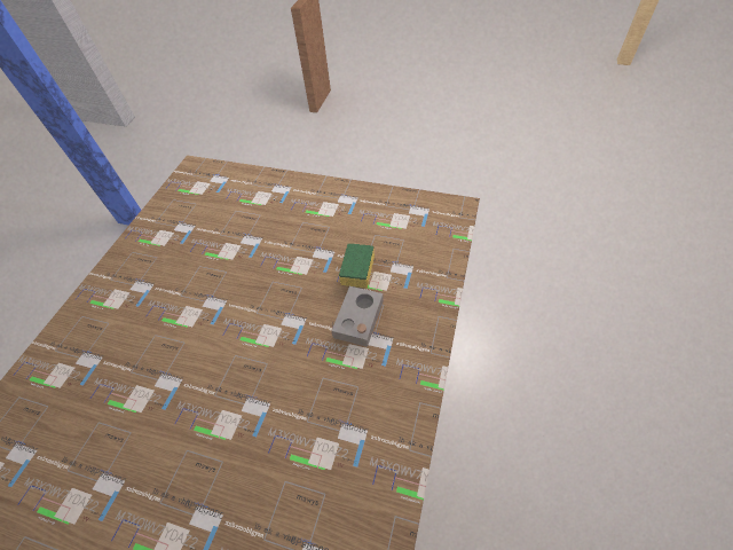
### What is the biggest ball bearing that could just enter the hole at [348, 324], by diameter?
2.4 cm.

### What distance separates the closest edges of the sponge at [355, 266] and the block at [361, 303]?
1.7 cm.

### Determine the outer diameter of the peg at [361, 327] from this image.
1.8 cm.

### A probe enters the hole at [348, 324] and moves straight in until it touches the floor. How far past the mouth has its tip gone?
0.6 cm.

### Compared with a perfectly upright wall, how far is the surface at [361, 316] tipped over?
89°.

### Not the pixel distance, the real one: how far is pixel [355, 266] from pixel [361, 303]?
8.1 cm.

